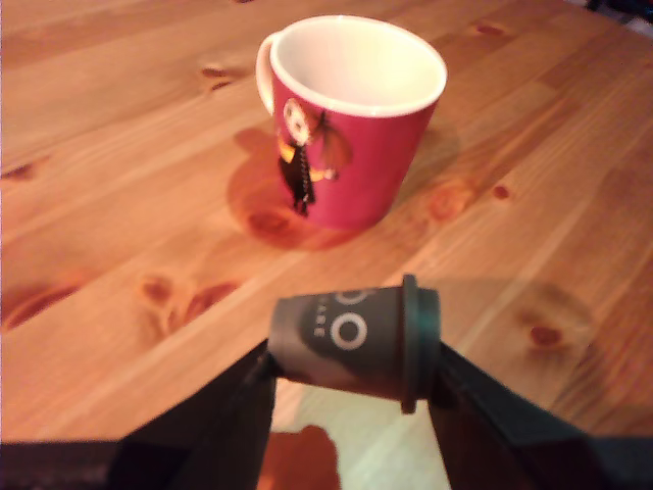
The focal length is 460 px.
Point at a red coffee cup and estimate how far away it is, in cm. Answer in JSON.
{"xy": [369, 153], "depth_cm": 20.8}
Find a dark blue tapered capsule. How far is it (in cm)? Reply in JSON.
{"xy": [348, 342], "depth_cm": 10.6}
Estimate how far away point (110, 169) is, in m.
0.263
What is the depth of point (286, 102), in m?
0.204
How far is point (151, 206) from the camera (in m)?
0.250
